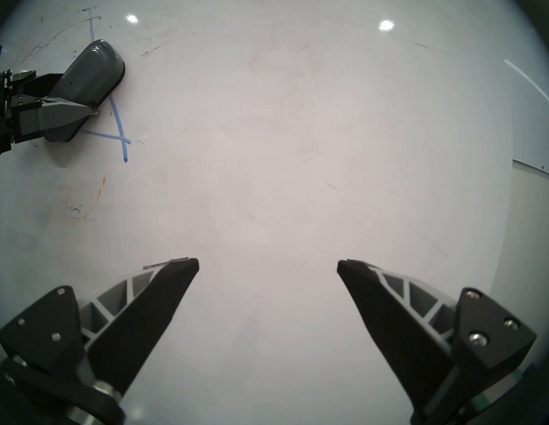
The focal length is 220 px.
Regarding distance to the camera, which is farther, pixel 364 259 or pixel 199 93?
pixel 364 259

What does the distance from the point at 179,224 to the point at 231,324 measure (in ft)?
0.394

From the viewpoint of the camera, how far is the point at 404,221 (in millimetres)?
213

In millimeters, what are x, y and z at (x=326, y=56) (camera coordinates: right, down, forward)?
(51, -149, 191)

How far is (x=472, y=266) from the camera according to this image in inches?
8.65

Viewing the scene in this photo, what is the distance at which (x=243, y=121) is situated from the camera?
200 millimetres

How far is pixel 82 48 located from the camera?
185mm

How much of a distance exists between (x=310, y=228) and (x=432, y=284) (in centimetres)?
15.3

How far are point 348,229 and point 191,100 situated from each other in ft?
0.654

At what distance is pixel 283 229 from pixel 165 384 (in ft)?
0.817

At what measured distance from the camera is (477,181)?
20.7cm

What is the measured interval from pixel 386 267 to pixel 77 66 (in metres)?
0.383

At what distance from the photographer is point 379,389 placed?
0.240 meters

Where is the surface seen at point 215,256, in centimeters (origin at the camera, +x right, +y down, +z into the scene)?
(-6.0, 4.5, 21.8)

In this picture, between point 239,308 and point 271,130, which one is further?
point 239,308

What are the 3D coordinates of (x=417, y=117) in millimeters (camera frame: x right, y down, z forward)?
(142, -93, 198)

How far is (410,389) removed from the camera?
5.8 centimetres

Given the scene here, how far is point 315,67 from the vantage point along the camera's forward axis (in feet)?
0.631

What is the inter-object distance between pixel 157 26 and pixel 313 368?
0.412 m

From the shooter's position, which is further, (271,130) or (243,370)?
(243,370)

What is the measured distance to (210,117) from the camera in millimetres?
199
